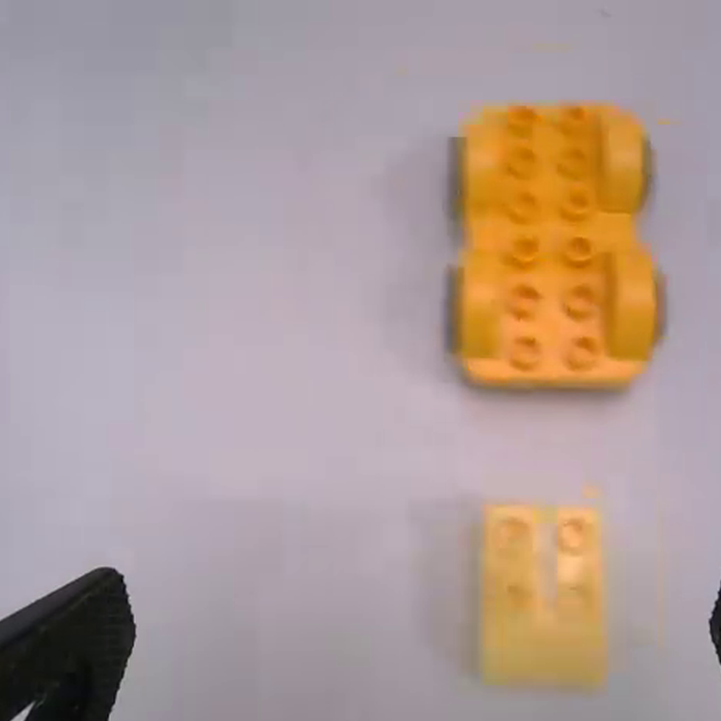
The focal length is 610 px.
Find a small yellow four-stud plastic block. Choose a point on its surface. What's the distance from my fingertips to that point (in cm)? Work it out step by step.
Where the fingertips would meet: pixel (424, 600), depth ~ 9.5 cm
Small yellow four-stud plastic block: pixel (541, 564), depth ~ 16.0 cm
Ahead = object depth - fingertip depth = 16.0 - 9.5 = 6.5 cm
Right of the fingertips ~ 3.1 cm
Down from the fingertips ~ 1.4 cm
Straight-line distance = sqrt(ahead**2 + right**2 + down**2) = sqrt(6.5**2 + 3.1**2 + 1.4**2) = 7.3 cm
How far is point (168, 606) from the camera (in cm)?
18.4
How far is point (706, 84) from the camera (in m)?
0.221
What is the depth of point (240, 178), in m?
0.226
